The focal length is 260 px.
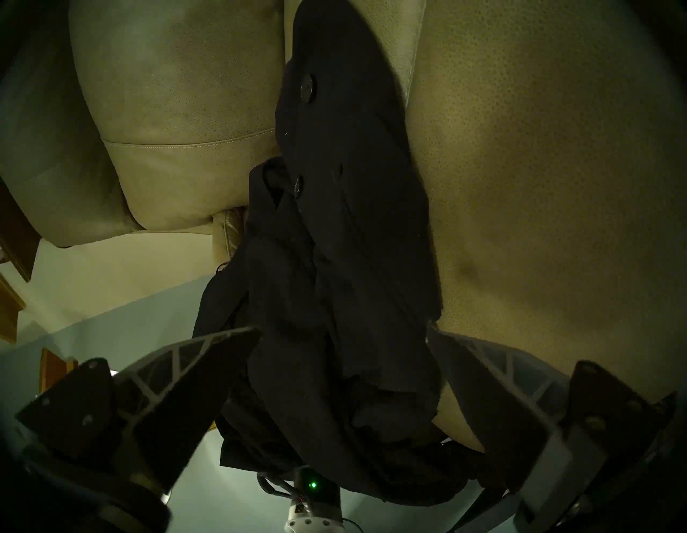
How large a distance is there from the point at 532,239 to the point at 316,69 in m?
0.187

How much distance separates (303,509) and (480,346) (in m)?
0.378

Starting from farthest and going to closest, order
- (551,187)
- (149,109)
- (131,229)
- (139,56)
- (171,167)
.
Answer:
(131,229), (171,167), (149,109), (139,56), (551,187)

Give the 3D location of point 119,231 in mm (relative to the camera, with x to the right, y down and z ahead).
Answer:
(-500, -66, 530)

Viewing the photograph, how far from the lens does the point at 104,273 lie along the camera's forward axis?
1.119 meters

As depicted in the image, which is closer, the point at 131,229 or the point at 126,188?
the point at 126,188

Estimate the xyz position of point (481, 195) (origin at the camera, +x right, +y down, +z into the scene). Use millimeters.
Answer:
(70, -32, 123)

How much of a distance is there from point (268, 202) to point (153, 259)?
123.0 centimetres

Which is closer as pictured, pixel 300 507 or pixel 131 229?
pixel 300 507

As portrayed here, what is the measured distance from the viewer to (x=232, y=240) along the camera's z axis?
1.524ft

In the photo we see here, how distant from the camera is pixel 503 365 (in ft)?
0.238

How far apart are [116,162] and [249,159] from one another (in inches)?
10.51

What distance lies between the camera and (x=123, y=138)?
1.218 feet

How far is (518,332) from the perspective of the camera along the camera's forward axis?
132mm

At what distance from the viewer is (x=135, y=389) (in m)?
0.061

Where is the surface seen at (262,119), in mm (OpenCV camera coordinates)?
(-122, -225, 398)

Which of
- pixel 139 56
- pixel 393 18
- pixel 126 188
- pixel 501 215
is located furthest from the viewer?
pixel 126 188

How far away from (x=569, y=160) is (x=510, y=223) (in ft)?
0.125

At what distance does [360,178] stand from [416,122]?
0.047 meters

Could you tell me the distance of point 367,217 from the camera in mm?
163

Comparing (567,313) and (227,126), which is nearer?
(567,313)

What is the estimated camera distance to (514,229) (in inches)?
4.48

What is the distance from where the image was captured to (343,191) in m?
0.174
